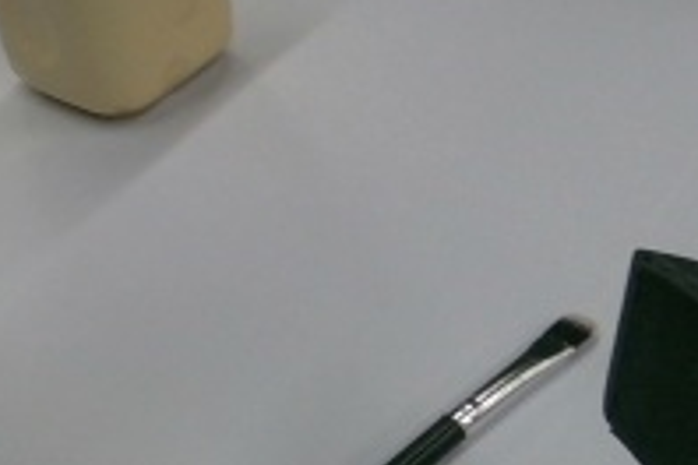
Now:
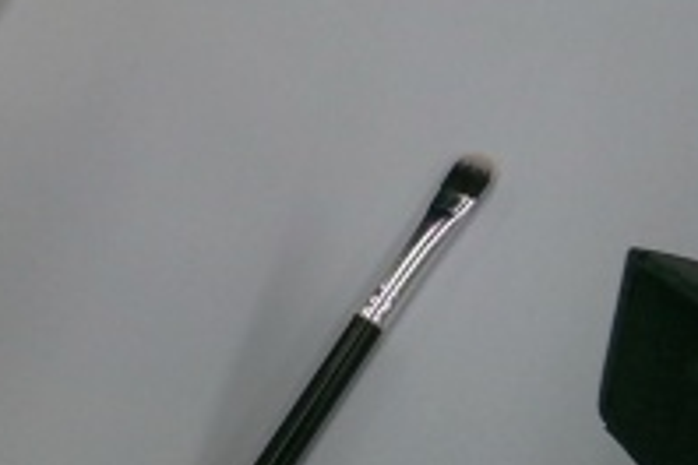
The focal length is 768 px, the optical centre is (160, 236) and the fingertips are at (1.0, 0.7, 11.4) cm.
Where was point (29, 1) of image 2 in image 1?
[209, 133]
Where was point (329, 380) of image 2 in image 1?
[407, 462]
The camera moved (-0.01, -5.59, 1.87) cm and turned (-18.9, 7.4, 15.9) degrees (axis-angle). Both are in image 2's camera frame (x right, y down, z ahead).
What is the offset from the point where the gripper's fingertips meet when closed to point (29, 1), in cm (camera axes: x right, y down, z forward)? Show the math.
Match in image 1: (209, 133)
Lens distortion: small
With the camera's turn undone = (209, 133) rotated by (18.9, -7.4, -15.9) degrees = (38, -142)
Parallax in y = -142 - 1 = -143 px
Pixels from centre = -142 - 236 = -378 px
Depth = (focal length × move down - pixels from centre × move ahead) / parallax = (768 × (-5.59) - (-378) × 1.87) / (-143) = (-4293.12 - (-706.86)) / (-143) = -3586.26 / (-143) = 25.1 cm
Right of the camera = (x - centre x) × depth / focal length = (29 - 160) × 25.1 / 768 = -4.3 cm
Down from the camera = (y - centre y) × depth / focal length = (1 - 236) × 25.1 / 768 = -7.7 cm
Offset = (right, down, depth) - fingertips = (-4.3, -7.7, 25.1) - (1.0, 0.7, 11.4) = (-5.3, -8.4, 13.7) cm
Between the fingers? no
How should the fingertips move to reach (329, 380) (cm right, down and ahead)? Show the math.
Match in image 1: (407, 462)
Lens distortion: small
With the camera's turn undone = (407, 462) rotated by (18.9, -7.4, -15.9) degrees = (312, 144)
Parallax in y = 144 - 380 = -236 px
Pixels from centre = 144 - 236 = -92 px
Depth = (focal length × move down - pixels from centre × move ahead) / parallax = (768 × (-5.59) - (-92) × 1.87) / (-236) = (-4293.12 - (-172.04)) / (-236) = -4121.08 / (-236) = 17.5 cm
Right of the camera = (x - centre x) × depth / focal length = (329 - 160) × 17.5 / 768 = 3.9 cm
Down from the camera = (y - centre y) × depth / focal length = (380 - 236) × 17.5 / 768 = 3.3 cm
Offset = (right, down, depth) - fingertips = (3.9, 3.3, 17.5) - (1.0, 0.7, 11.4) = (2.9, 2.6, 6.1) cm
Between the fingers? no
